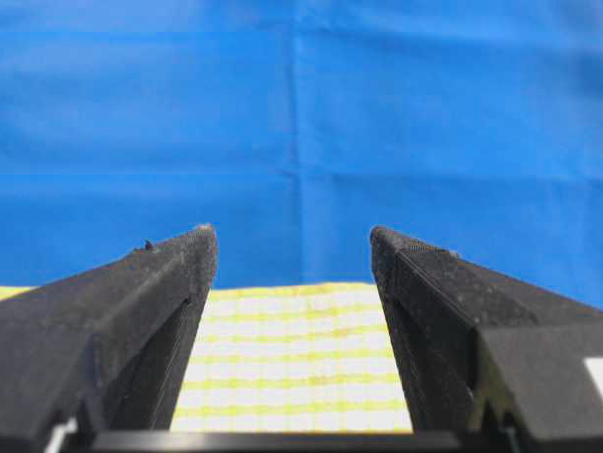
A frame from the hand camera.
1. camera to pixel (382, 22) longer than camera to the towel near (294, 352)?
Yes.
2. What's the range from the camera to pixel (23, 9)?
46.6 cm.
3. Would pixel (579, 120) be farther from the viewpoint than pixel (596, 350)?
Yes.
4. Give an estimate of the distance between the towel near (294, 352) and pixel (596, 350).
23.8 cm.
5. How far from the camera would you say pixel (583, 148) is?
42.6 cm.
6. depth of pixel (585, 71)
47.3 cm.
